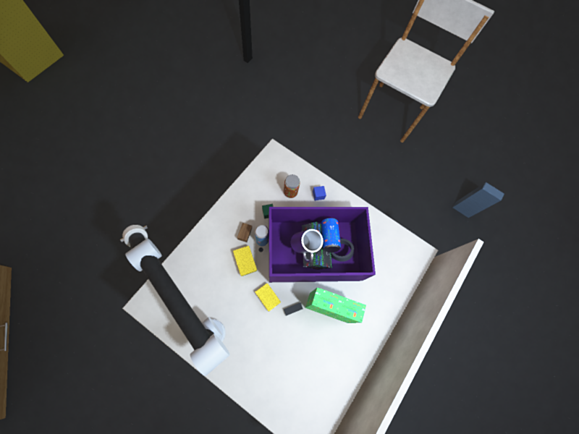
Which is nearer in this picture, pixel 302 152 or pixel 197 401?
pixel 197 401

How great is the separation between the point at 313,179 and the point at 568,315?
81.70 inches

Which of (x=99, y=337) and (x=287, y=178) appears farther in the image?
(x=99, y=337)

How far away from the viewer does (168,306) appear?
96.8 cm

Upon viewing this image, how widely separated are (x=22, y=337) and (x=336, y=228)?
198.0 cm

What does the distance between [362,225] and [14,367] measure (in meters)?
2.109

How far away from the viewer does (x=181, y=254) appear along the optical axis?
1.290 meters

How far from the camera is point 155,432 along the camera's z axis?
1.771m

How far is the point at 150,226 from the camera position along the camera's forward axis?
214.5 centimetres

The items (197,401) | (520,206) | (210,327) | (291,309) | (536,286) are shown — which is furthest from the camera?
(520,206)

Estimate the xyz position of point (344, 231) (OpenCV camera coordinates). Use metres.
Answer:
(0.237, 0.060, 1.367)

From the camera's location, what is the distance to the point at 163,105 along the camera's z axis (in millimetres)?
2457

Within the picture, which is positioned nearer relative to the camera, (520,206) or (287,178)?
(287,178)

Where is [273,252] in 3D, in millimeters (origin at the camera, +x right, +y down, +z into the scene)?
(-67, 144, 1316)

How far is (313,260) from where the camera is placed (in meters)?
1.207

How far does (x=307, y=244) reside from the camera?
122.8 cm

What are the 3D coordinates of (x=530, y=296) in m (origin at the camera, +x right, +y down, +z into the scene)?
(1.633, 0.543, 2.170)

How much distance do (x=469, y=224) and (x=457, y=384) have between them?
106.8cm

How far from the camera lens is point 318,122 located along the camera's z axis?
8.214 feet

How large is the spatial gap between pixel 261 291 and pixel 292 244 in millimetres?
228

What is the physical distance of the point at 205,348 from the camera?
89.2 cm

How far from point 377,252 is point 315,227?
1.026ft

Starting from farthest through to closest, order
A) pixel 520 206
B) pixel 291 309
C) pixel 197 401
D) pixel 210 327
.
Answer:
pixel 520 206 → pixel 197 401 → pixel 291 309 → pixel 210 327
